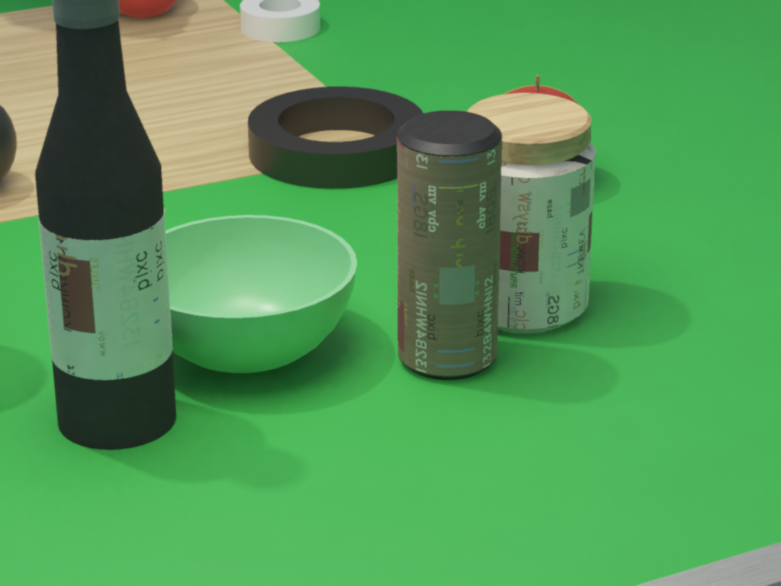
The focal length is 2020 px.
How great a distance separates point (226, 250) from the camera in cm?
112.1

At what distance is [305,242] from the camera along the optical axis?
1.112m

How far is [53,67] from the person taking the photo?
146.5 cm

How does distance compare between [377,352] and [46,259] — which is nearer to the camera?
[46,259]

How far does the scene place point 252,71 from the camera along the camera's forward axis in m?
1.457

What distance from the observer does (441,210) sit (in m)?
1.010

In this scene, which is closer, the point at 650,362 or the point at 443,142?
the point at 443,142

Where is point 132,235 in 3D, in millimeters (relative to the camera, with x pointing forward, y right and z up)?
(950, -122, 27)

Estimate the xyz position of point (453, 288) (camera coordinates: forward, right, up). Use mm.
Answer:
(1029, 32, 3)

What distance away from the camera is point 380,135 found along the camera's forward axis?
128.9 cm

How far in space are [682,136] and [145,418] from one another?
50.2cm

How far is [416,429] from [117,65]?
238mm

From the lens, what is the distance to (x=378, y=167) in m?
1.275

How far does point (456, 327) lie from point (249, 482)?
0.470ft

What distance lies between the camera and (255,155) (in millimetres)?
1298

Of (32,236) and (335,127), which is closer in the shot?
(32,236)

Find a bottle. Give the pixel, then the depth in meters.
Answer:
(103, 244), 0.947 meters

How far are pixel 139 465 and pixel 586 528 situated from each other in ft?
0.723
